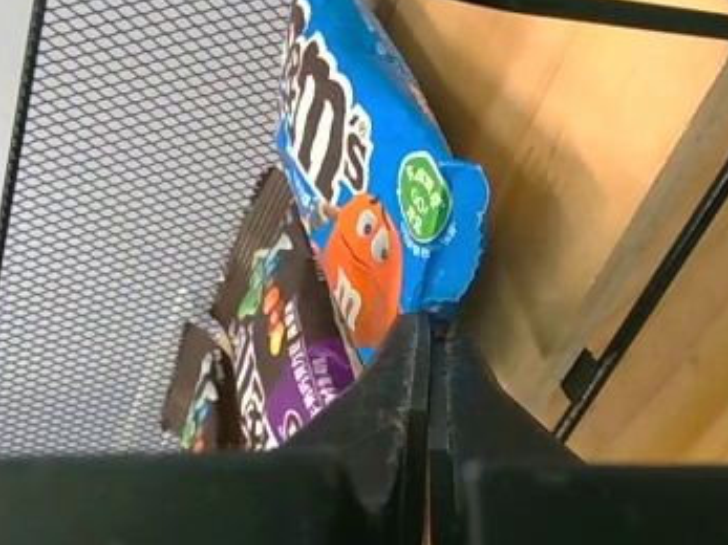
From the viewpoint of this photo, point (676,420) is 30.6cm away.
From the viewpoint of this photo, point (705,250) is 29.9cm away.
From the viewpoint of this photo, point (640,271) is 13.9cm away.
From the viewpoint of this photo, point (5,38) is 46.8cm away.
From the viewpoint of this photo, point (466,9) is 18.5cm away.
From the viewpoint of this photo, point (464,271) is 13.8cm away.
